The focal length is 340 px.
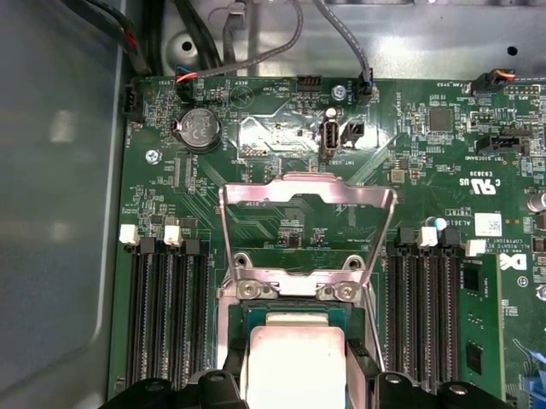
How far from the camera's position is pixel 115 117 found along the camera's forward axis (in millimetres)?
169

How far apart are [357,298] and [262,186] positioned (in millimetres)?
79

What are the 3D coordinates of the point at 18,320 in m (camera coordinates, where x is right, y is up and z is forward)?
(-0.083, -0.037, 0.110)

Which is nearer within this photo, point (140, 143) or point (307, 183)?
point (307, 183)

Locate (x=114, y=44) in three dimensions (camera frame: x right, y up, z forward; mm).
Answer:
(-79, 82, 167)

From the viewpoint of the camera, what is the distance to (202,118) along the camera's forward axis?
169 mm

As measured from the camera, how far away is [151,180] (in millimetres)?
172

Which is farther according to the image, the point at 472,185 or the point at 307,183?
the point at 472,185

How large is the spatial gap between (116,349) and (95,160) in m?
0.091

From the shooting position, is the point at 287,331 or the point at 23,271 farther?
the point at 287,331

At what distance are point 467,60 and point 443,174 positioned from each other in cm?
7.4

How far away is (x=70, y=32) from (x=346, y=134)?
126 mm

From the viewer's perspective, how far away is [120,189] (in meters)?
0.173

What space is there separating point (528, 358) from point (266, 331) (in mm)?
127

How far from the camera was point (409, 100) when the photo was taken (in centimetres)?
17.4

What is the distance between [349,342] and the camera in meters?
0.145

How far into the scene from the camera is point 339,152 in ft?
0.564

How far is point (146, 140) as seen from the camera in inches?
6.86

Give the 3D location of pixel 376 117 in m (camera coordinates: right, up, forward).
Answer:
(0.054, 0.047, 0.173)

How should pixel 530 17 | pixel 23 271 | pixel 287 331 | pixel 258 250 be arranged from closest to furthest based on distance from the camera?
pixel 23 271, pixel 287 331, pixel 258 250, pixel 530 17

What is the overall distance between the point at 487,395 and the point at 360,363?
4.0 centimetres

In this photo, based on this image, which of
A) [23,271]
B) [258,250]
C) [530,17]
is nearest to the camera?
[23,271]

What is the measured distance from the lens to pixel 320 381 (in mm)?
139
